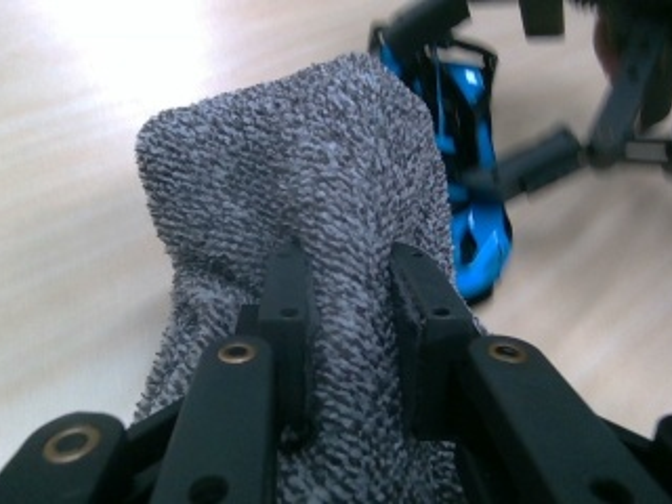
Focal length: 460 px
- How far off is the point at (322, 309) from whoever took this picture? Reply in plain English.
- About 7.8 cm.
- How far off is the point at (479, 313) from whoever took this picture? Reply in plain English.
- About 19.6 cm.
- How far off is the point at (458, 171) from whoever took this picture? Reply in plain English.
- About 19.5 cm.
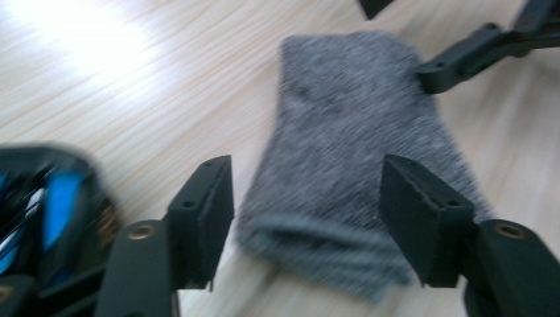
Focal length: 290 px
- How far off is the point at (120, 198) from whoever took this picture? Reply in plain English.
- About 14.8 cm.
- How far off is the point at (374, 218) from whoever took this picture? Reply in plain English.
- About 11.9 cm.
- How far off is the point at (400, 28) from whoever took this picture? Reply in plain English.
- About 24.0 cm.
